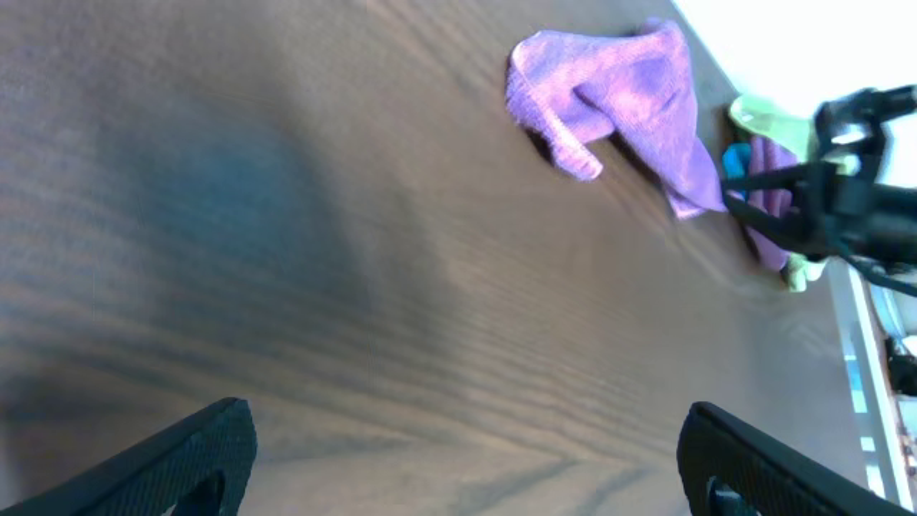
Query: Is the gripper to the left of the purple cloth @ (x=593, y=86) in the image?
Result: yes
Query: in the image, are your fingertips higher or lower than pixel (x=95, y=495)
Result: higher
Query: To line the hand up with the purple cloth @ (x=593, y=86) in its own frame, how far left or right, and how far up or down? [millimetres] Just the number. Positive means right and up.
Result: [87, 40]
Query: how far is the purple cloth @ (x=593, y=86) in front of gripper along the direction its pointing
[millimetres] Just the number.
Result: 256
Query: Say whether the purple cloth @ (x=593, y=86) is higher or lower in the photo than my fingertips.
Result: higher
